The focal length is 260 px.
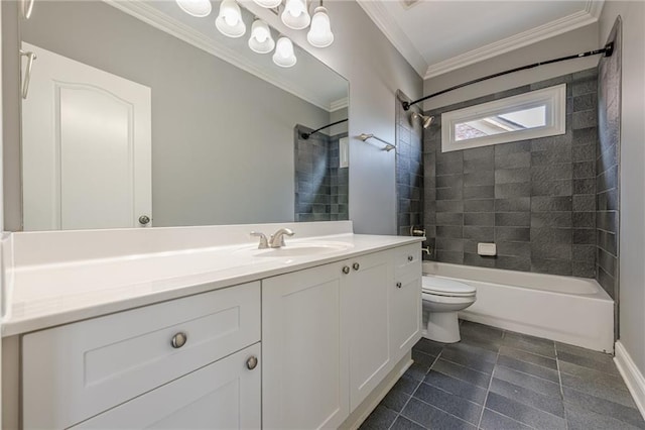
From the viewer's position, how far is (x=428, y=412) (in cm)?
126

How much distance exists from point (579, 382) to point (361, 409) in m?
1.28

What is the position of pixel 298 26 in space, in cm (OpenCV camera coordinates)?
(-13, -104, 145)

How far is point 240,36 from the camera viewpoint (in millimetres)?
1274

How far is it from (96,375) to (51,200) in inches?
25.0

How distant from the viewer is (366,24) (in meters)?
2.08

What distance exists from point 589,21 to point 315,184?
2711mm

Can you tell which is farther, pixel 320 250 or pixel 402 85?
pixel 402 85

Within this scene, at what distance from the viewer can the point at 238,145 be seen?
4.25 ft

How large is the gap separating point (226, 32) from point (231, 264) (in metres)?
1.10

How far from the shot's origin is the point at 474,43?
255 centimetres

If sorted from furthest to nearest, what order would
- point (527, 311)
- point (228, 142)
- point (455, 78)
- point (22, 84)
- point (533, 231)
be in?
point (455, 78), point (533, 231), point (527, 311), point (228, 142), point (22, 84)

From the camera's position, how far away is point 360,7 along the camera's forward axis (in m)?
2.00

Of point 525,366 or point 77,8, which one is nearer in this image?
point 77,8

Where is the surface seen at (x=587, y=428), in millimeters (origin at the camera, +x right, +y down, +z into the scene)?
(1169, 942, 1155)

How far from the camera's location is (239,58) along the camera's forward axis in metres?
1.30

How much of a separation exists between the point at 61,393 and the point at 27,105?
0.82m

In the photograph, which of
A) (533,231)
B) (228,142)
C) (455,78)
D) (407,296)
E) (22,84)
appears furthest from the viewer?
(455,78)

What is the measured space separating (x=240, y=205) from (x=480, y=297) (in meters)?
2.13

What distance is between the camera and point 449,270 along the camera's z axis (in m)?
2.82

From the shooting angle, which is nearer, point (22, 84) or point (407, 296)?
point (22, 84)

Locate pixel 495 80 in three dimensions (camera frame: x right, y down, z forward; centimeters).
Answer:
(174, -135, 263)

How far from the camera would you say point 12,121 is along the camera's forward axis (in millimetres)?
736
